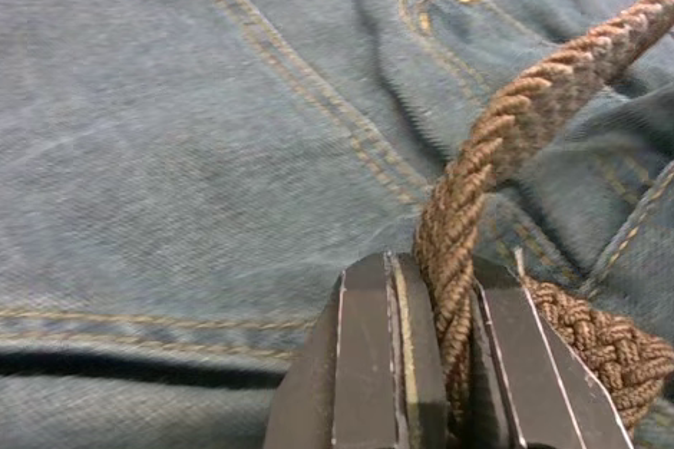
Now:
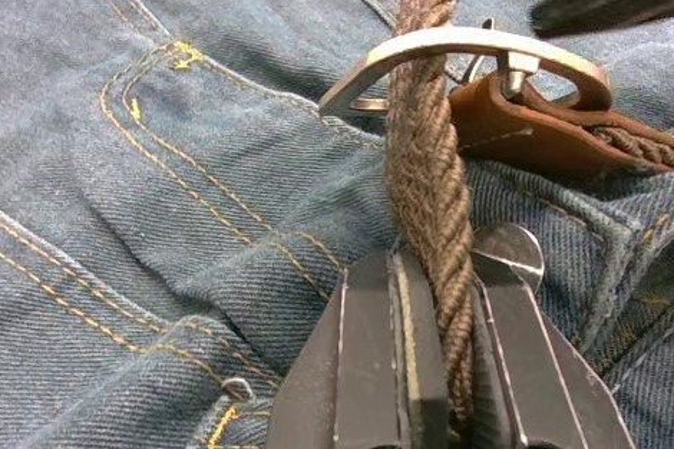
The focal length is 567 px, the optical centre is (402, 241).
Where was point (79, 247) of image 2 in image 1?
[379, 120]
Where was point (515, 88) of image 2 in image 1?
moved
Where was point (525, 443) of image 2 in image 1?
on the gripper
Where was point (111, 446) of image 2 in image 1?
hidden
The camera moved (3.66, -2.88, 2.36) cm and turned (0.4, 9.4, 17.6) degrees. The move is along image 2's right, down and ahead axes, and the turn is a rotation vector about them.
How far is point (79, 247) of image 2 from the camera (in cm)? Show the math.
Match in image 1: (379, 120)
Lens distortion: small
With the camera's turn undone = (379, 120) rotated by (-0.4, -9.4, -17.6) degrees = (250, 148)
Parallax in x = 250 - 79 = 171 px
Pixels from centre = 250 - 402 = -152 px
Depth = (focal length × move right - pixels from centre × move ahead) / parallax = (567 × 3.66 - (-152) × 2.36) / 171 = (2075.22 - (-358.72)) / 171 = 2433.94 / 171 = 14.2 cm
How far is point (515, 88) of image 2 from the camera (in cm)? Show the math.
Match in image 1: it moved, so can't triangulate
Depth ≈ 9.7 cm
